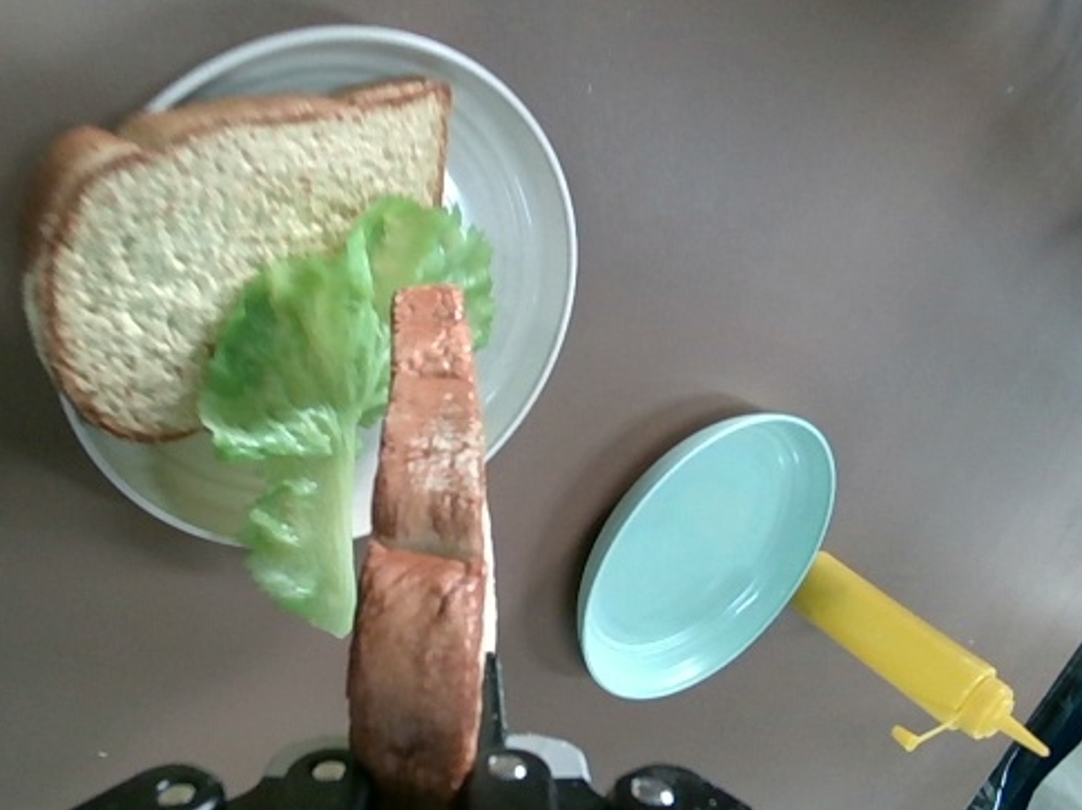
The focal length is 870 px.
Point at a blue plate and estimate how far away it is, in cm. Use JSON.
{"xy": [706, 545], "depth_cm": 54.3}
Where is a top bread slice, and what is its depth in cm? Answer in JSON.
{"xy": [157, 215], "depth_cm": 24.7}
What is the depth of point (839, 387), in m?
0.556
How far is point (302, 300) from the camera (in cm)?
28.3
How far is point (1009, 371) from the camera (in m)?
0.679
